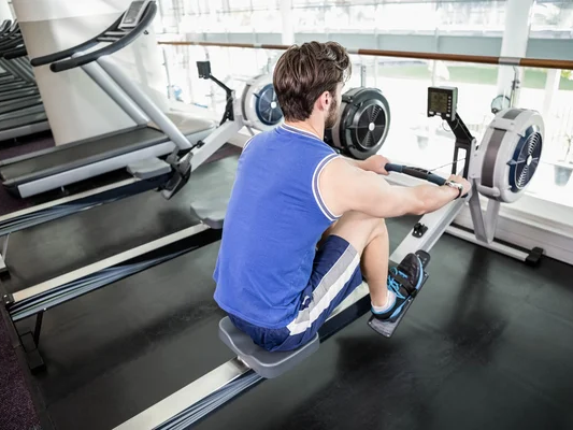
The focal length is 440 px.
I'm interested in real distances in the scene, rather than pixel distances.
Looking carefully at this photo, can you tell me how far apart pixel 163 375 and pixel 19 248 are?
6.22 feet

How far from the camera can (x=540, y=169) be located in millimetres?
2455

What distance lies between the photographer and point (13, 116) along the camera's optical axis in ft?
19.2

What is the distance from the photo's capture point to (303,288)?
4.54 ft

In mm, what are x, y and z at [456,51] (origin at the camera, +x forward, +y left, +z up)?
(11397, -4372, 4223)

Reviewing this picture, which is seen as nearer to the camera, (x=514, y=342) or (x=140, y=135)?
(x=514, y=342)

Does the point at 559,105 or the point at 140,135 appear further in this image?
the point at 140,135

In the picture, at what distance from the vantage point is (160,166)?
3.52m

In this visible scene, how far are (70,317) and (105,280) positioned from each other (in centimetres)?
34

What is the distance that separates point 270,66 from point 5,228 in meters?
2.59

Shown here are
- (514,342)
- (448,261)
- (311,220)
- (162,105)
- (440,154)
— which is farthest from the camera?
(162,105)

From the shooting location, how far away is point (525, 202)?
2.69 m

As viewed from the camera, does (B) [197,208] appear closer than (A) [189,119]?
Yes

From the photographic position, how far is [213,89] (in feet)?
16.8

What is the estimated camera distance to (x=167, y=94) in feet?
17.9

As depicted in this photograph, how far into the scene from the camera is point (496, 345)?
194cm

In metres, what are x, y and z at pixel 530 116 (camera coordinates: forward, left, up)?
(2.10, -1.16, 0.47)

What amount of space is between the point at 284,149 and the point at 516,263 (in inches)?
74.0

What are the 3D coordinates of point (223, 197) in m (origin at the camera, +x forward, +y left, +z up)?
(2.89, 0.42, 0.12)

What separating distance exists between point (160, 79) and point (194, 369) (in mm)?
4049

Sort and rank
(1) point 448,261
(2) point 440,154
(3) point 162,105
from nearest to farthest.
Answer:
(1) point 448,261 < (2) point 440,154 < (3) point 162,105

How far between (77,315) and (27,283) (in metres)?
0.59

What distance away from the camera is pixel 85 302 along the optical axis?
2475mm
